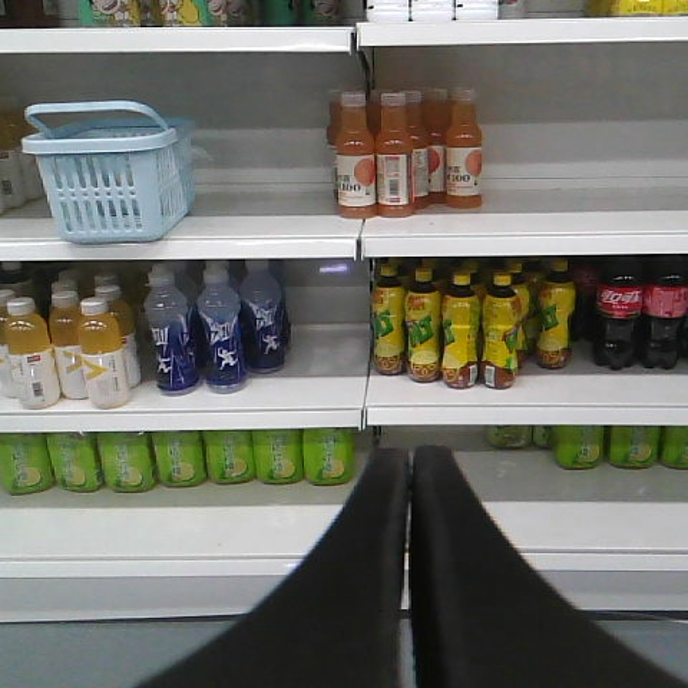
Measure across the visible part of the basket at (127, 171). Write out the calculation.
Real span ≈ 24.3 cm
Endpoints: (41, 173), (191, 170)
Span in the image = √((191 - 41)² + (173 - 170)²) = 150 px
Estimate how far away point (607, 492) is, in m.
1.204
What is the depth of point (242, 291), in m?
1.269
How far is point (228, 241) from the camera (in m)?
1.085
